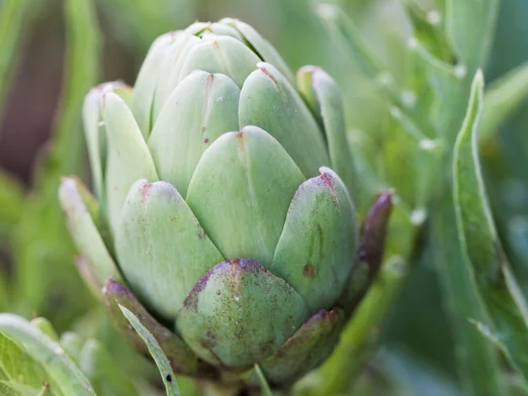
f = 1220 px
| width of the artichoke at 224,207 in scene | 9.0 cm. |
| more distant of the artichoke at 224,207 / the serrated leaf at 527,83 | The serrated leaf. |
| d(the artichoke at 224,207, the serrated leaf at 527,83) | 12.2 cm. |
